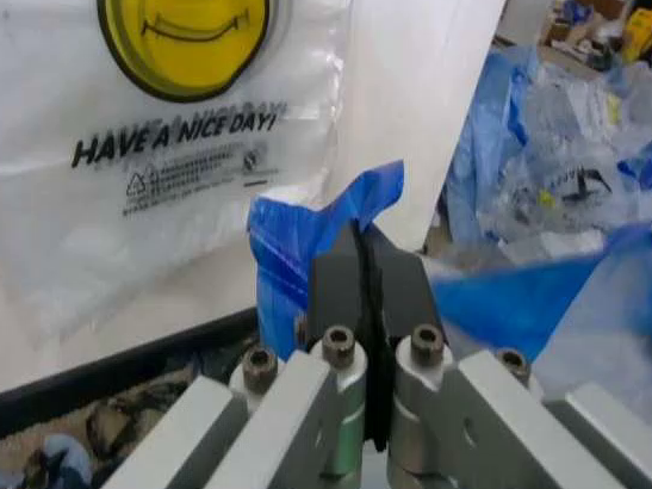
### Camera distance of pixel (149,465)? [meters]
0.06

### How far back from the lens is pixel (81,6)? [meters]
0.25

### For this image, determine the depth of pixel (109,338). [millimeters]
472

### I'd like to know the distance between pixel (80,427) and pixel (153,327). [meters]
0.12

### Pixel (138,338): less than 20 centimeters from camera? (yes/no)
No

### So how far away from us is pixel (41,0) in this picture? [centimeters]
24

